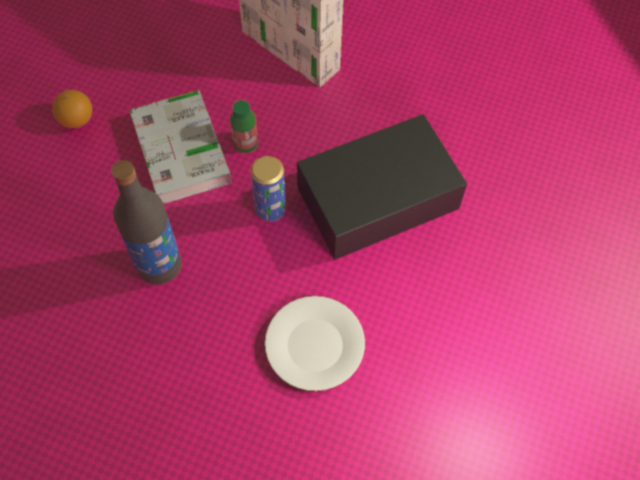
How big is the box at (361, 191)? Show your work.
Actual size ≈ 25.6 cm
Edges: (310, 213), (449, 156)
Size in pixels = √((449 - 310)² + (213 - 156)²) = 150 px
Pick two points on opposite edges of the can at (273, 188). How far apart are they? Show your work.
Actual size ≈ 5.1 cm
Edges: (253, 189), (284, 188)
Size in pixels = √((284 - 253)² + (189 - 188)²) = 31 px
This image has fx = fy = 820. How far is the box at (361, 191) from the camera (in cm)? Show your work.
Depth = focal length × actual size / size in pixels = 820 × 25.6 / 150 = 139.9 cm
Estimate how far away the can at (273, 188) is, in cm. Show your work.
Depth = focal length × actual size / size in pixels = 820 × 5.1 / 31 = 134.9 cm
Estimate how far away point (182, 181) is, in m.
1.429
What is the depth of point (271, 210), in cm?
139.1
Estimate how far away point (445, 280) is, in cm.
138.2
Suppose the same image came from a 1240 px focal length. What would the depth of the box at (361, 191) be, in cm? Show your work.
Depth = focal length × actual size / size in pixels = 1240 × 25.6 / 150 = 211.6 cm
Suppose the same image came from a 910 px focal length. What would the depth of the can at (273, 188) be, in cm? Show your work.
Depth = focal length × actual size / size in pixels = 910 × 5.1 / 31 = 149.7 cm
